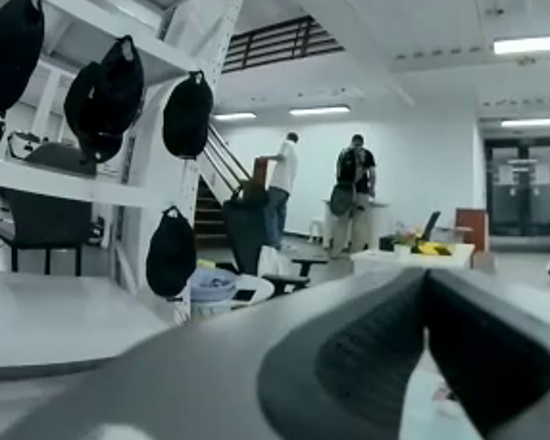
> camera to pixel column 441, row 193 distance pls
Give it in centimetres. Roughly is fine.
About 382 cm.
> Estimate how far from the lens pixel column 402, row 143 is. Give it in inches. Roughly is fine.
About 163 in.
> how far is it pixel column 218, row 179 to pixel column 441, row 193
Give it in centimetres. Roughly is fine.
About 370 cm.
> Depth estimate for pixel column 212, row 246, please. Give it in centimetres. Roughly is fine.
About 450 cm.
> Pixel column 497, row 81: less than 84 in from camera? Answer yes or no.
No.
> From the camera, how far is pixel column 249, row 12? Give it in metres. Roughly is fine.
About 4.23 m.
